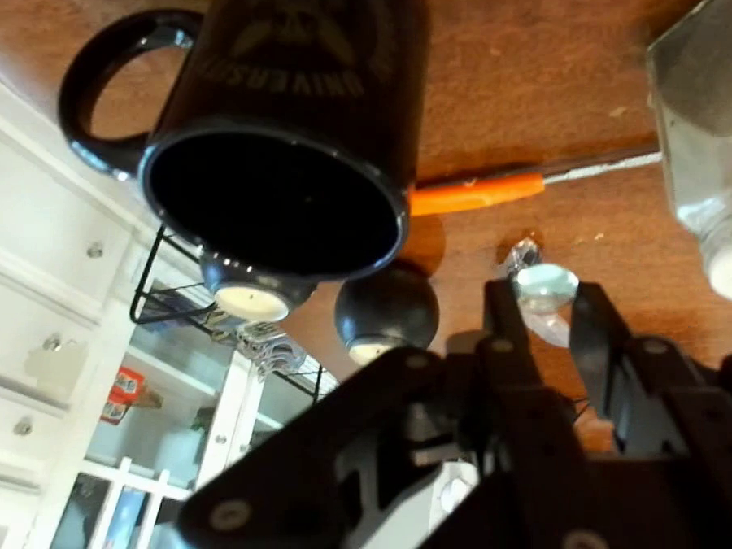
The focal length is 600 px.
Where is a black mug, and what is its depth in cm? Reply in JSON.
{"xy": [274, 161], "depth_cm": 21.3}
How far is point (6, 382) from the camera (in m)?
1.264
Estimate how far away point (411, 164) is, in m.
0.184
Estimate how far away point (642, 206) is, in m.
0.318
